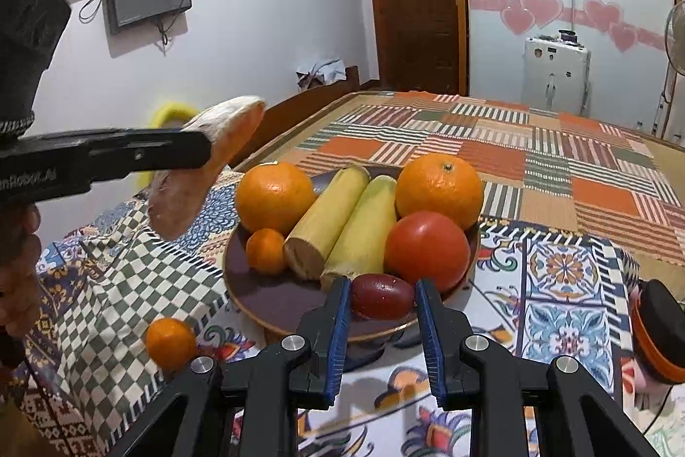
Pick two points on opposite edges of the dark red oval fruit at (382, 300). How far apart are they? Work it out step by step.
Actual size ≈ 1.8 cm
Opposite edges: (382, 274), (382, 320)
Size in pixels = 320 − 274 = 46 px
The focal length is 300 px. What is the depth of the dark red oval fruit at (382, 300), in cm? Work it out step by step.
Distance from the camera = focal length × actual size / size in pixels = 300 × 1.8 / 46 = 11.7 cm
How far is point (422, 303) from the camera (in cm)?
10.2
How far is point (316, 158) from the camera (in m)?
0.816
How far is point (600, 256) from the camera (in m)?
0.202
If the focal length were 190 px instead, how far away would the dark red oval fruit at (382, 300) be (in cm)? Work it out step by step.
Distance from the camera = focal length × actual size / size in pixels = 190 × 1.8 / 46 = 7.4 cm
